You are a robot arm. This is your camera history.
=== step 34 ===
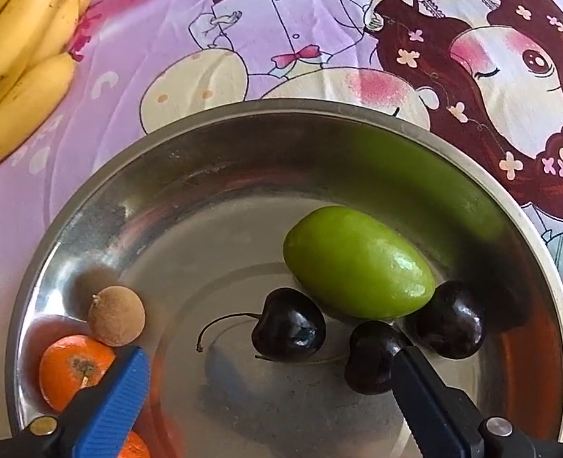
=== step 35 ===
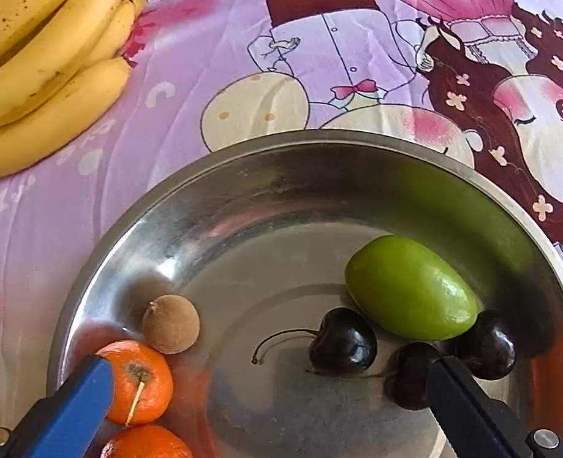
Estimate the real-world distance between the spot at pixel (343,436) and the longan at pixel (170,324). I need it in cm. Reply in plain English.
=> Close to 8.7cm.
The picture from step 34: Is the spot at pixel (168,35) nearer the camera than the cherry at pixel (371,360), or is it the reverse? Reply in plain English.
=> That would be the cherry at pixel (371,360).
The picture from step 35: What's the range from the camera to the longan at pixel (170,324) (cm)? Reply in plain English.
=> 14.4cm, roughly.
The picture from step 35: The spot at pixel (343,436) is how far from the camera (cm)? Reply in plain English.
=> Approximately 14.1cm.
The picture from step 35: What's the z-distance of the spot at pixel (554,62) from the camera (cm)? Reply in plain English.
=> The spot at pixel (554,62) sits about 19.5cm away.
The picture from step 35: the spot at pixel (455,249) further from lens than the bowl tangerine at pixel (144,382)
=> yes
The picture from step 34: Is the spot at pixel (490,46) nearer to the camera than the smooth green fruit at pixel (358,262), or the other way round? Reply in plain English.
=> The closer one is the smooth green fruit at pixel (358,262).
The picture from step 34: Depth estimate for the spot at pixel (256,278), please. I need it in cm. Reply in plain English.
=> That's 15.6cm.
